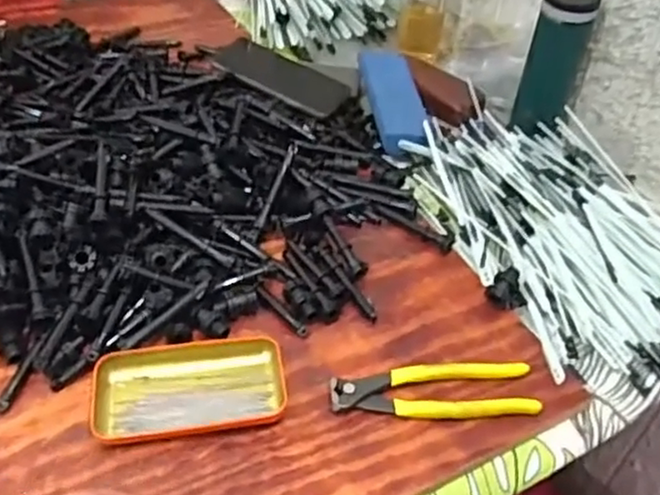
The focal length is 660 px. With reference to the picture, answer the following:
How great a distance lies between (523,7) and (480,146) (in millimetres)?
272

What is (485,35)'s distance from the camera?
886 millimetres

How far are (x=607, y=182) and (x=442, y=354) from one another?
296 millimetres

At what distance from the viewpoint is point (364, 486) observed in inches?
18.98

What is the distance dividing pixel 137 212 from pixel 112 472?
23.5 centimetres

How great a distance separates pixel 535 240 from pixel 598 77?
26.4cm

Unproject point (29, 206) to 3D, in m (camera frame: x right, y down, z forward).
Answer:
(-0.268, -0.037, 0.592)

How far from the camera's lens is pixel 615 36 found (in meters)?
0.744

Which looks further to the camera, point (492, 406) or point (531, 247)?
point (531, 247)

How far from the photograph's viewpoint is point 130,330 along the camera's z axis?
548mm

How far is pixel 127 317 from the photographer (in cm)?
56.5

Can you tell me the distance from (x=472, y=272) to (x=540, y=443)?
0.578ft

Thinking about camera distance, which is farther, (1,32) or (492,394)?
(1,32)

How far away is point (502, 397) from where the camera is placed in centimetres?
53.1

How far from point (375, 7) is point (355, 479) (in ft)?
2.496

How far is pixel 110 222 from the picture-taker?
1.961ft

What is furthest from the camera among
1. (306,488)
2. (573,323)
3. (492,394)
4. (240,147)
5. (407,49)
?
(407,49)

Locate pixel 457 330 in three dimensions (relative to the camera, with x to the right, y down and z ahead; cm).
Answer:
(11.4, 7.4, 58.9)

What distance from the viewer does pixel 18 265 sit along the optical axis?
57.0 cm

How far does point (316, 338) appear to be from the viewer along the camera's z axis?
1.890ft

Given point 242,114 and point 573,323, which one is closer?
point 573,323

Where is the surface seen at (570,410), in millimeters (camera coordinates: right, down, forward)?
(200, 135, 547)

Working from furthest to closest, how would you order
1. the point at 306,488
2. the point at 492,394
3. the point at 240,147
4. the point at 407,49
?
the point at 407,49 > the point at 240,147 > the point at 492,394 > the point at 306,488
